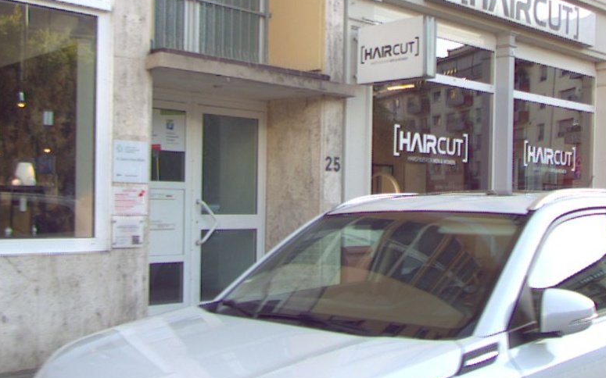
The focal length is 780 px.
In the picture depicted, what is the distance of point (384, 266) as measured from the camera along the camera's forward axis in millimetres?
4429

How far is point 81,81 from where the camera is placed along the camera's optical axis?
6.80 meters

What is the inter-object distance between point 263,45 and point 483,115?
3.70 metres

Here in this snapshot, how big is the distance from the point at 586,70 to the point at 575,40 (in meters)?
1.34

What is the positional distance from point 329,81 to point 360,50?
0.77 meters

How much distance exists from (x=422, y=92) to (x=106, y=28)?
11.5m

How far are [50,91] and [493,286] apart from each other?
467cm

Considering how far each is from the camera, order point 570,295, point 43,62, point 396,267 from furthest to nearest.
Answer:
point 43,62 → point 396,267 → point 570,295

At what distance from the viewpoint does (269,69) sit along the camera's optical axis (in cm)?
745

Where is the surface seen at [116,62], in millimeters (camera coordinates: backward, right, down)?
(-6500, -1581, -1031)

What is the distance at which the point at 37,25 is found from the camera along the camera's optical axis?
7.74 m

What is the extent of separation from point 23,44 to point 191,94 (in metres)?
1.82

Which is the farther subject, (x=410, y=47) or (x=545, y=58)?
(x=545, y=58)

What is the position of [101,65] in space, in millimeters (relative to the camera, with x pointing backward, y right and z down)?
(-6494, -1712, -1000)

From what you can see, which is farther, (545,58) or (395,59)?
(545,58)

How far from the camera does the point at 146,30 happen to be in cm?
673

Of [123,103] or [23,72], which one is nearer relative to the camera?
[123,103]

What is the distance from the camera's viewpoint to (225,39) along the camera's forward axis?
28.2ft

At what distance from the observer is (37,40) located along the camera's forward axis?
772cm

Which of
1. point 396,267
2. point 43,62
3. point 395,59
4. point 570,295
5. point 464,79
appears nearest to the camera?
point 570,295

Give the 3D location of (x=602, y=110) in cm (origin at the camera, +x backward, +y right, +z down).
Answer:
(-1304, 484, -122)

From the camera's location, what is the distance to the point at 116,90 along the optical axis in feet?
21.3

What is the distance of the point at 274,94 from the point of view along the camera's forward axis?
8.74 m
